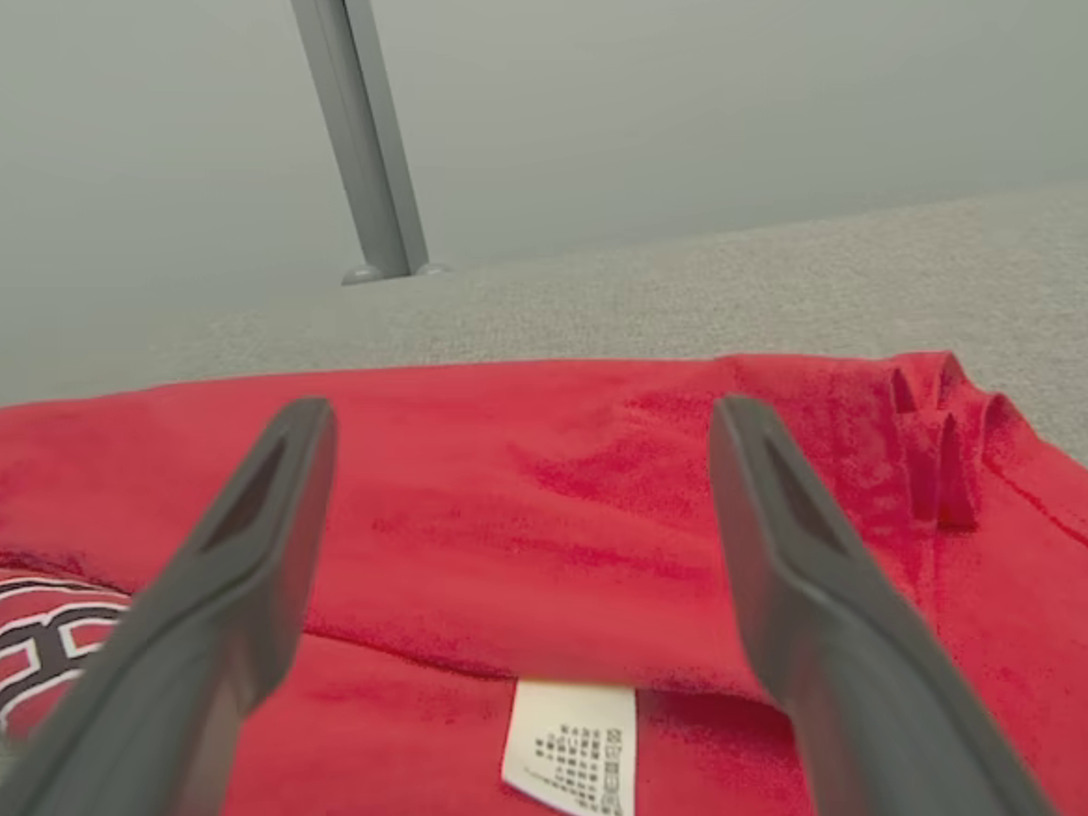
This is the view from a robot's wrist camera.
Please work out how wide the label at <574, 718> is. (in inches)
1.0 in
What's the depth to the garment at <516, 528>?
[a] 8.7 in [b] 17.5 in [c] 35.0 in
a
